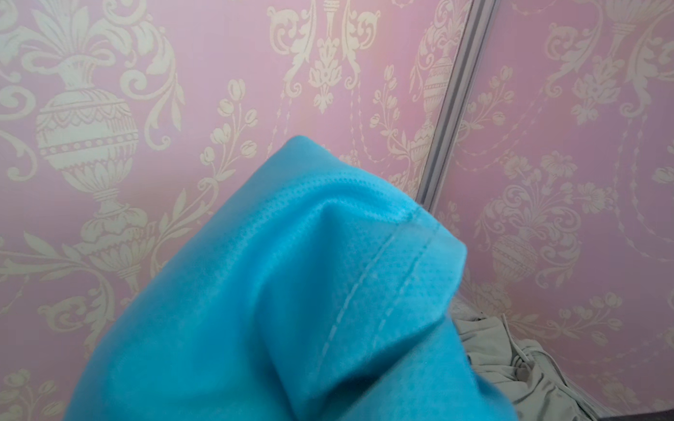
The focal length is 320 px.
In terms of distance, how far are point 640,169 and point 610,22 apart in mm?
202

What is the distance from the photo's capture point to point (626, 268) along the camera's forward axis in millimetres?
551

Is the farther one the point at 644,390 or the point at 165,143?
the point at 644,390

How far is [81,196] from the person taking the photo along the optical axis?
0.309m

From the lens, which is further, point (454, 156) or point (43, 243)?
point (454, 156)

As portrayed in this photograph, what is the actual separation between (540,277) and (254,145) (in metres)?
0.581

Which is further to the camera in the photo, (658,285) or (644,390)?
(644,390)

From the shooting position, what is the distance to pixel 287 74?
1.293ft

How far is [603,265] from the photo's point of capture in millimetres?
573

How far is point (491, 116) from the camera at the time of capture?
24.72 inches

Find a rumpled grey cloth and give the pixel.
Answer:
[519,378]

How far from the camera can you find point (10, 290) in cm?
30.8

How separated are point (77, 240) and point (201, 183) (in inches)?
5.41

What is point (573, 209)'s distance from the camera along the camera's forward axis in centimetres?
57.8

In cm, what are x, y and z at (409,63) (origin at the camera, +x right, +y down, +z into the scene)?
(12.0, -23.0, 53.3)

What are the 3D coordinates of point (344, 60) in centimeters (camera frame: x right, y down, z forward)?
(0.9, -19.7, 44.2)

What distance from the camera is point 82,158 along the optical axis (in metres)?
0.293

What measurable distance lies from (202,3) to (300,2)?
117 millimetres
